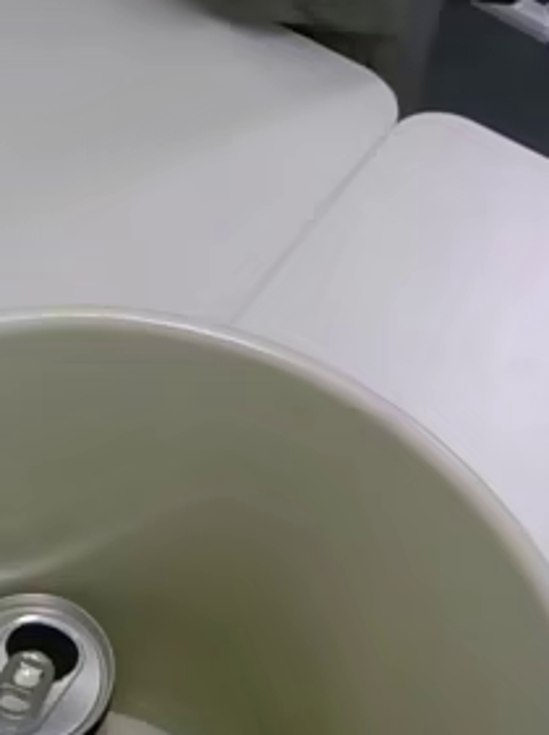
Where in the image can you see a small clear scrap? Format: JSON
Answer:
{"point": null}
What is the distance between the camera and the surface at 516,103? Use metres. Format: JSON
Answer:
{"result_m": 2.014}
